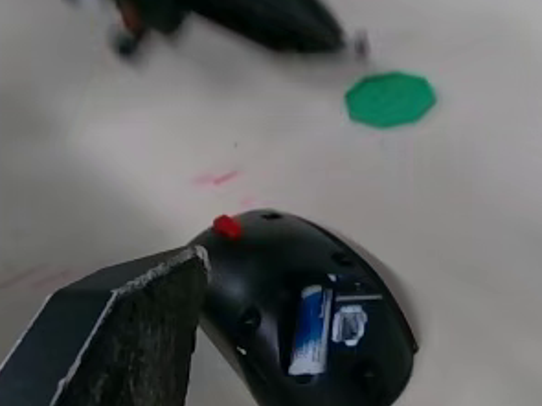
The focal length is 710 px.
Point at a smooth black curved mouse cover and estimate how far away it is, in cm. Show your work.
Pixel: (313, 329)
Endpoints: (233, 363), (369, 265)
Span in pixels = √((369 − 233)² + (363 − 265)²) = 168 px
True span ≈ 5.9 cm
Depth = focal length × true span / span in pixels = 710 × 5.9 / 168 = 24.9 cm
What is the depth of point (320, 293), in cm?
24.9
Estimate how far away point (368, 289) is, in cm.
25.3
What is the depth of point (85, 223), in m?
0.33
